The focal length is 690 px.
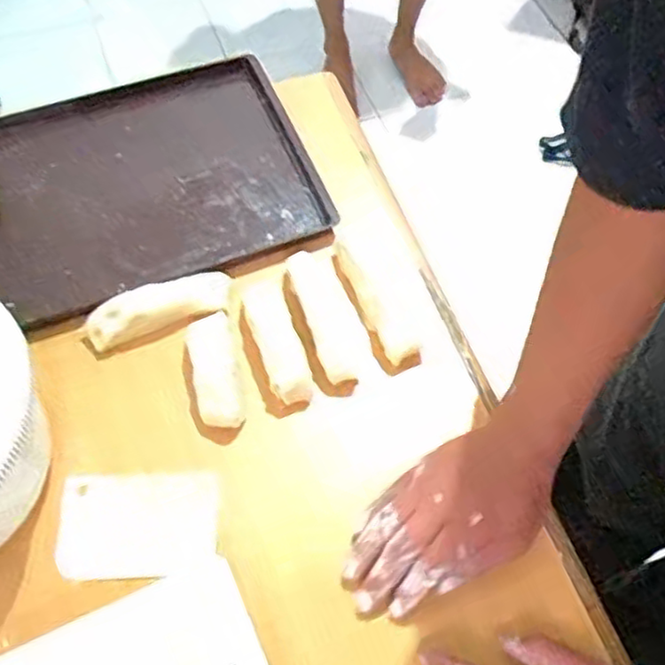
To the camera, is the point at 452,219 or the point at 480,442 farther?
the point at 452,219

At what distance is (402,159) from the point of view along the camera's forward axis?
1764mm

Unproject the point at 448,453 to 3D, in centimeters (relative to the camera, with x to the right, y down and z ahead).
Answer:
(8.3, 8.7, 49.5)

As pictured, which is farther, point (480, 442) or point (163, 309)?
point (163, 309)

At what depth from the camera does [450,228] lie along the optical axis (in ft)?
6.303

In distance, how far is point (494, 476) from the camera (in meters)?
0.472

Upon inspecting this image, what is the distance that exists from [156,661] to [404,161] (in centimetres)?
150.5

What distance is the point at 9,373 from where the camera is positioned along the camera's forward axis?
1.594ft

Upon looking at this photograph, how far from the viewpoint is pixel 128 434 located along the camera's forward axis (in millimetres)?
558

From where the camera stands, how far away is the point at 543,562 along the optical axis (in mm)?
502

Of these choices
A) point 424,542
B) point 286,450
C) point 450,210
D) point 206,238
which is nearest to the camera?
point 424,542

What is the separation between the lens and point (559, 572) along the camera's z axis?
49.6cm

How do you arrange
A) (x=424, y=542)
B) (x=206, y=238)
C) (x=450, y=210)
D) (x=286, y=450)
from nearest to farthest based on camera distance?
(x=424, y=542), (x=286, y=450), (x=206, y=238), (x=450, y=210)

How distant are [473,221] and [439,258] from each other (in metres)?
0.145

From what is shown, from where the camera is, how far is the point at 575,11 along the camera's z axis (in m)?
2.005

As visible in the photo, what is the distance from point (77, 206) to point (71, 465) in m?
0.252

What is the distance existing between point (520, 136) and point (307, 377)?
1.557m

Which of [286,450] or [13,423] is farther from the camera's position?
[286,450]

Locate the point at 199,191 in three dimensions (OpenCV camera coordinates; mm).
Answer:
(-128, -135, 660)

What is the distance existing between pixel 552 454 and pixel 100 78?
246.6cm

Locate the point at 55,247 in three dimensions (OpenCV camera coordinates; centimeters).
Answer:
(-25.2, -7.7, 62.7)

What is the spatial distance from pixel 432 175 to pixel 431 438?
1377 millimetres

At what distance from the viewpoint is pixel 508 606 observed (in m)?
0.488
